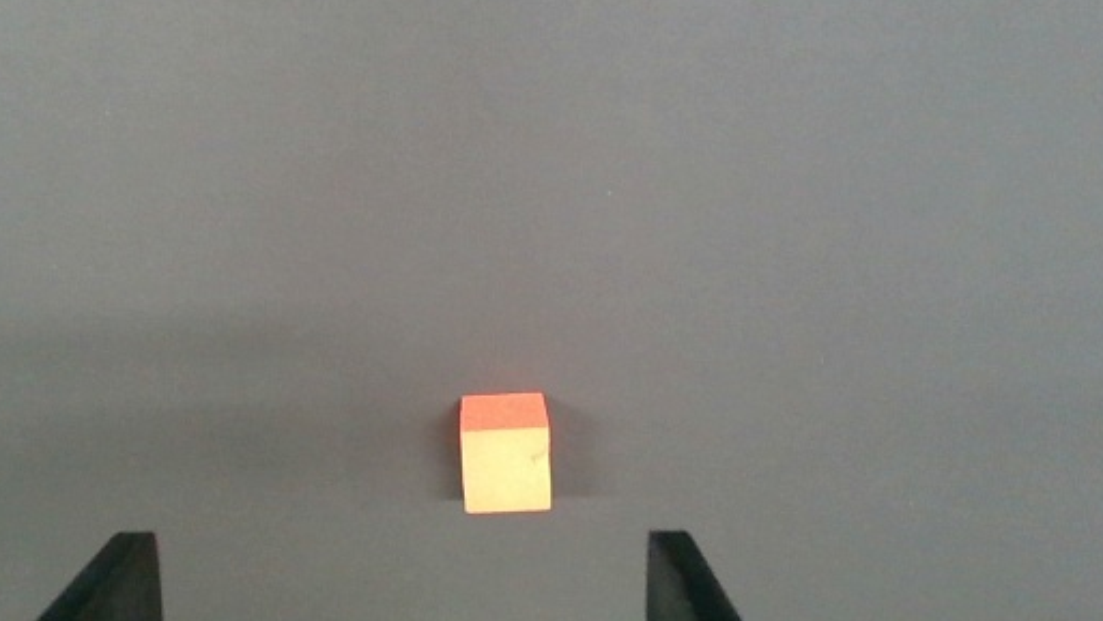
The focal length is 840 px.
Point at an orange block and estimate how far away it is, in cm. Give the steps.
Pixel: (506, 426)
Edge pixels: (503, 394), (507, 510)
Span in the image = √((507 - 503)² + (510 - 394)²) = 116 px
Real span ≈ 8.2 cm
Depth = focal length × real span / span in the image = 840 × 8.2 / 116 = 59.4 cm
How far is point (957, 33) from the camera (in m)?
0.55
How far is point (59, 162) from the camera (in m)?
0.59
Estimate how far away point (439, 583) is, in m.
0.66
